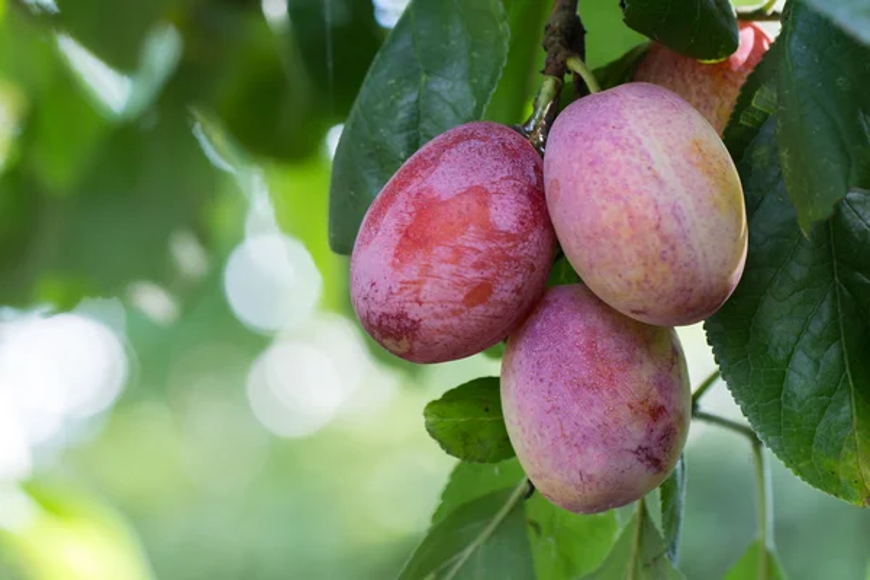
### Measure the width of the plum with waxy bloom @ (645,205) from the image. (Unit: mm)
Maybe 38 mm.

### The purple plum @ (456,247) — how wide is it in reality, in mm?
roughly 39 mm

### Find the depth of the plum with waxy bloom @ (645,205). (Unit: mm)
299 mm from the camera.

